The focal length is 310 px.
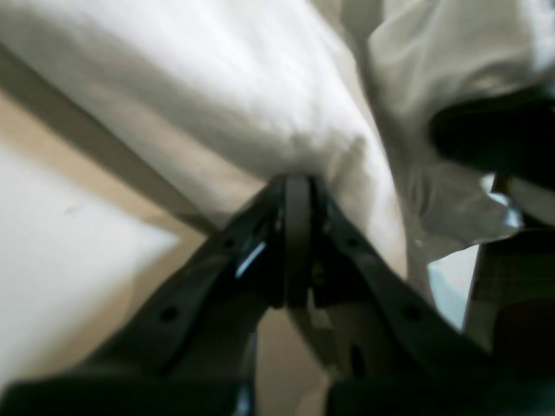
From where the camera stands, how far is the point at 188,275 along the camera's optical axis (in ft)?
0.242

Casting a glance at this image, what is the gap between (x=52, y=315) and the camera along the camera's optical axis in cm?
8.9

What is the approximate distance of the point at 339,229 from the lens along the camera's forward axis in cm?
8.9

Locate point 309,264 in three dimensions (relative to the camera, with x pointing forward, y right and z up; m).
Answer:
(0.099, 0.010, -0.018)

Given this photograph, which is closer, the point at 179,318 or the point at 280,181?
the point at 179,318

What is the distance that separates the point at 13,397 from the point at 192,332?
0.089 feet

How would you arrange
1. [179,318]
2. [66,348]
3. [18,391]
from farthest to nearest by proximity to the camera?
[66,348]
[179,318]
[18,391]

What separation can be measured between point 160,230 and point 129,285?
0.066 feet

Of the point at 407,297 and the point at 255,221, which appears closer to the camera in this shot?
the point at 407,297

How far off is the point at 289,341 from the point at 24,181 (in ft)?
0.360

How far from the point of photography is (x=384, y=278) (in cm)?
7.0

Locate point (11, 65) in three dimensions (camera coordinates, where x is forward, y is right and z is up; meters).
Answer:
(0.096, -0.078, 0.042)

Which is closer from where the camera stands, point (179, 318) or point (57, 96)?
point (179, 318)

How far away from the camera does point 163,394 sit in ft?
0.127

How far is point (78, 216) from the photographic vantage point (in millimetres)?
98

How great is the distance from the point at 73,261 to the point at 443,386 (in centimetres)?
9.9

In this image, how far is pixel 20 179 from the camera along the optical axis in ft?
0.300

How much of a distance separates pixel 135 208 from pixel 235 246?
0.045 metres

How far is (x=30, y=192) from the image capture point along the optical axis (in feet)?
0.302

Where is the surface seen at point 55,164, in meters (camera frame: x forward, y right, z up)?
(0.098, -0.066, 0.013)

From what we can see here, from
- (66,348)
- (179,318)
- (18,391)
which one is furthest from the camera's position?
(66,348)

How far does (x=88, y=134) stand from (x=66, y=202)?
2.3 cm

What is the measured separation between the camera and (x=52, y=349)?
88mm
